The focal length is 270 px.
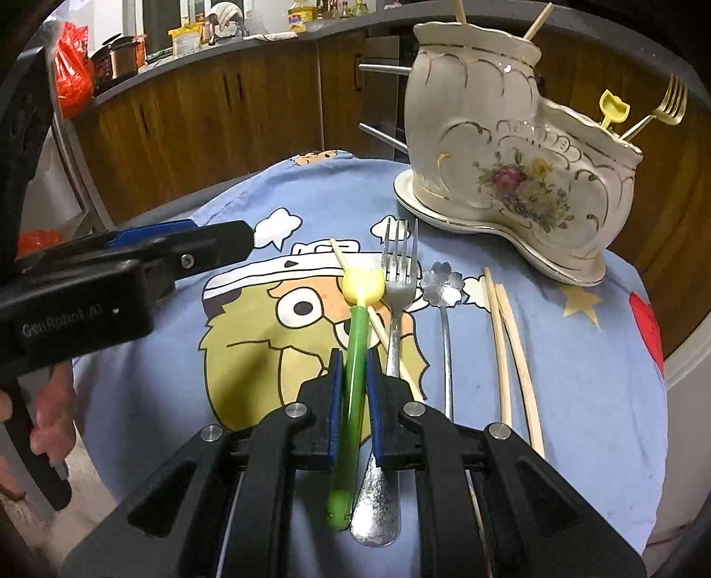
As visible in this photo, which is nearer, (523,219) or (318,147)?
(523,219)

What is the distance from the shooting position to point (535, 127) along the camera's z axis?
10.9 centimetres

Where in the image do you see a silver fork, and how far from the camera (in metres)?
(398, 285), 0.160 metres

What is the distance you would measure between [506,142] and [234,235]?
0.149m

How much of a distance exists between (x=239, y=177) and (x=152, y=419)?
136.4 cm

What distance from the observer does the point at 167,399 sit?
0.111 metres

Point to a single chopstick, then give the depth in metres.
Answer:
(340,256), 0.180 metres

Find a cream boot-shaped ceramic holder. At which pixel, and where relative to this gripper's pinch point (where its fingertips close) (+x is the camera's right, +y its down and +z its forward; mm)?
(511, 147), offset (89, -118, -10)

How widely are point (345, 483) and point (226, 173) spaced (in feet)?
4.613

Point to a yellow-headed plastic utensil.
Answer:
(356,356)

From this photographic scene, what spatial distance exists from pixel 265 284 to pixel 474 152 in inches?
5.87

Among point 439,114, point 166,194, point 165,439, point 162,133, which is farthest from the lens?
point 166,194

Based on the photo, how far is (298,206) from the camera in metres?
0.217

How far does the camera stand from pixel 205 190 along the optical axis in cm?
117.0

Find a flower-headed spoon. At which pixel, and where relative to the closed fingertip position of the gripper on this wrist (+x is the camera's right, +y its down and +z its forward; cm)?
[442,280], offset (5.4, -4.3, 3.2)

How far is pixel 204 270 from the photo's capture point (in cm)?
9.8

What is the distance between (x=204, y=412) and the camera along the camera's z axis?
10.9 cm

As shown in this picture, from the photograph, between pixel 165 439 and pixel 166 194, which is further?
pixel 166 194

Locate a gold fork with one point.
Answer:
(667, 105)

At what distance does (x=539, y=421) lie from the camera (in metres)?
0.100

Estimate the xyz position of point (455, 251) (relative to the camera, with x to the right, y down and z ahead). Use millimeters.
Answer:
(73, -28, 184)

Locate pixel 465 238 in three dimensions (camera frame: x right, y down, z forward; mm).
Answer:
(85, -40, 192)

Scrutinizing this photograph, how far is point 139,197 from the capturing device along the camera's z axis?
3.290ft
